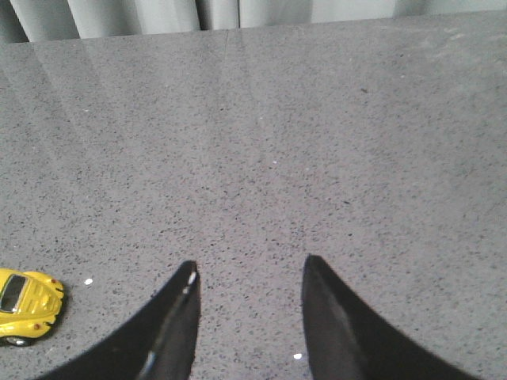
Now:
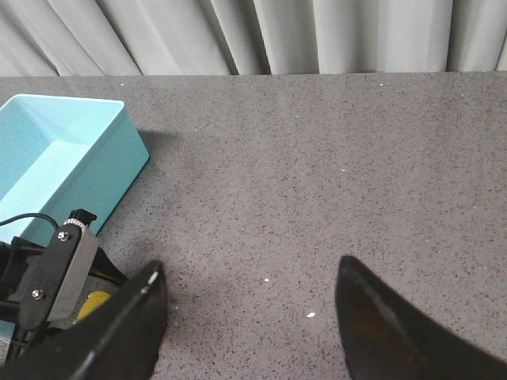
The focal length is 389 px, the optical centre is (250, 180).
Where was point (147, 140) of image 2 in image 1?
out of view
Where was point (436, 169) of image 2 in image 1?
[176, 99]
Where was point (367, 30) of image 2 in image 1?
out of view
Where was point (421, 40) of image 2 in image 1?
out of view
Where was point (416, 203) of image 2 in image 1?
[153, 127]
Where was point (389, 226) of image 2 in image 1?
[122, 149]
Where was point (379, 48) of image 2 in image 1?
[135, 11]
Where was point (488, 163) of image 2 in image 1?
[222, 90]
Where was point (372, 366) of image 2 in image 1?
on the gripper
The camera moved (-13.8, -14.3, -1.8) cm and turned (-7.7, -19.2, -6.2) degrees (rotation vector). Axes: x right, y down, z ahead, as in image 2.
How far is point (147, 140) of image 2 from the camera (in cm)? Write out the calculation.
Match in image 1: out of view, so can't triangulate
Estimated depth ≈ 63.3 cm
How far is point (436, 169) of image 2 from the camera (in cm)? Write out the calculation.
Match in image 1: (176, 99)
Lens distortion: small
With the camera's turn undone = (176, 99) rotated by (7.7, 19.2, 6.2) degrees = (320, 42)
Shift in y = 42 - 169 = -127 px
Pixels from centre = 42 - 180 = -138 px
Depth = (focal length × move down - pixels from centre × move ahead) / shift = (389 × (-14.3) - (-138) × (-1.8)) / (-127) = (-5562.7 - 248.4) / (-127) = -5811.1 / (-127) = 45.8 cm
